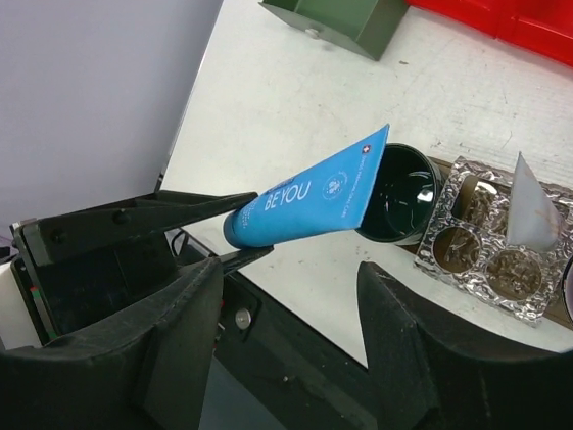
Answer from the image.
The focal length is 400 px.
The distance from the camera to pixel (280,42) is 611mm.
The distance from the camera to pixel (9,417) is 44mm.
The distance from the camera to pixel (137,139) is 773mm.
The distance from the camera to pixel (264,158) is 608mm.
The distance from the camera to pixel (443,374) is 62mm.
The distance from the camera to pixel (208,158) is 691mm.
